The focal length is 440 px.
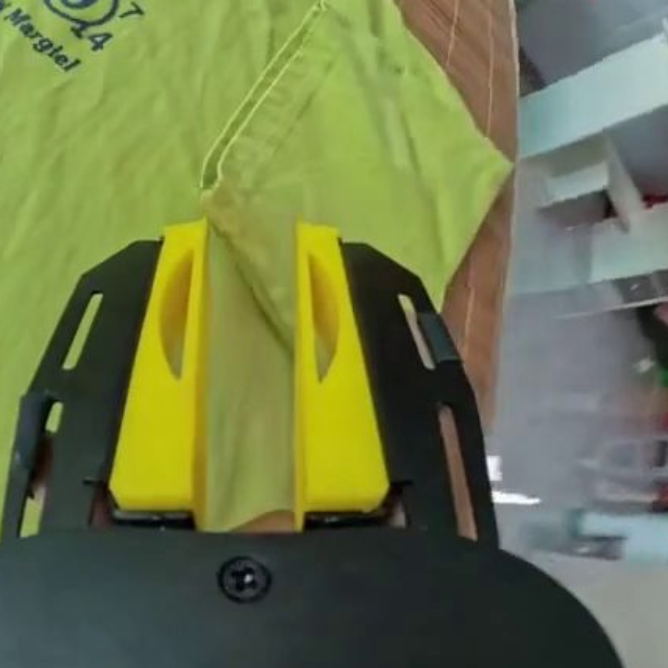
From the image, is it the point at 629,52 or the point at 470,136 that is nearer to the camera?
the point at 470,136

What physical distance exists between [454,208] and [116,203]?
229 mm

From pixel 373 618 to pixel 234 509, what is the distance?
0.510 ft

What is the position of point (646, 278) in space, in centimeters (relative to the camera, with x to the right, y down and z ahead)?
(158.5, -20.2, 193.2)

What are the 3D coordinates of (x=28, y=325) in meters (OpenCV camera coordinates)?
(-0.115, 0.001, 0.141)

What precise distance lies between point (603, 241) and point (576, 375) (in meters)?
0.78

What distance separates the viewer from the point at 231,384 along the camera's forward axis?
0.20 metres

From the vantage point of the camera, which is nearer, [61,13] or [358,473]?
[358,473]

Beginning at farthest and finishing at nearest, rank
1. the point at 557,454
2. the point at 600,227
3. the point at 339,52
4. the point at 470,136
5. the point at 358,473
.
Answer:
the point at 600,227
the point at 557,454
the point at 470,136
the point at 339,52
the point at 358,473

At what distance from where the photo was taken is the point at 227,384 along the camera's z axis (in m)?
0.20

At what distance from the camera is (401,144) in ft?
0.92

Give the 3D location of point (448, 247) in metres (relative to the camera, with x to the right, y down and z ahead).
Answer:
(0.079, -0.057, 0.293)

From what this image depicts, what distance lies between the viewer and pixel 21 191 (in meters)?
0.14

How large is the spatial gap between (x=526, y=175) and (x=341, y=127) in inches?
64.43

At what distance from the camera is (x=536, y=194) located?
1.66 m

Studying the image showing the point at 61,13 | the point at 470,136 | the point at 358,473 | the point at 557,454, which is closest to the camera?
the point at 358,473

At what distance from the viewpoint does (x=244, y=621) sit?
4.7 centimetres

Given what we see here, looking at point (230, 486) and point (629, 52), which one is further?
point (629, 52)

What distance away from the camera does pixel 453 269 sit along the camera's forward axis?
0.966 feet

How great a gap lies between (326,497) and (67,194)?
0.528 ft

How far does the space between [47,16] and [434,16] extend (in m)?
0.36

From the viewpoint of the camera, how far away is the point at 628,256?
6.469 ft

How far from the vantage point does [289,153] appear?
8.91 inches
